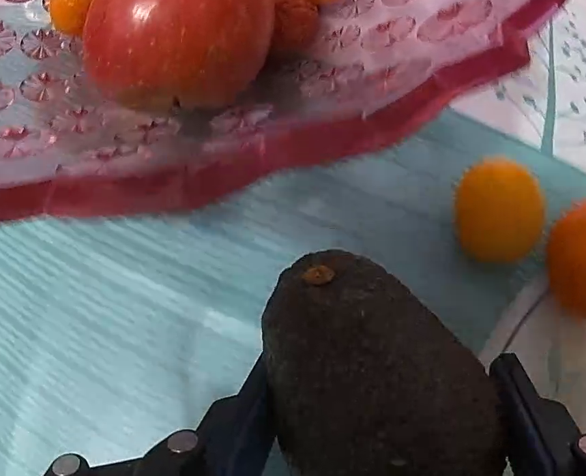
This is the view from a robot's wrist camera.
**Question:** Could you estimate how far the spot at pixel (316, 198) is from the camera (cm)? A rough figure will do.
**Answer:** 15 cm

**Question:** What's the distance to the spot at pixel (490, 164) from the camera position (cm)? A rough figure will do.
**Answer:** 13 cm

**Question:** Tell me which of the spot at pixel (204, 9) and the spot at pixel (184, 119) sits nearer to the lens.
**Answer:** the spot at pixel (204, 9)

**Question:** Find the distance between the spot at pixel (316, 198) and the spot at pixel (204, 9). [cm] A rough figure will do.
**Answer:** 8 cm

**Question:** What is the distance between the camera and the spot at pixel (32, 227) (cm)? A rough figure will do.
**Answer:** 16 cm

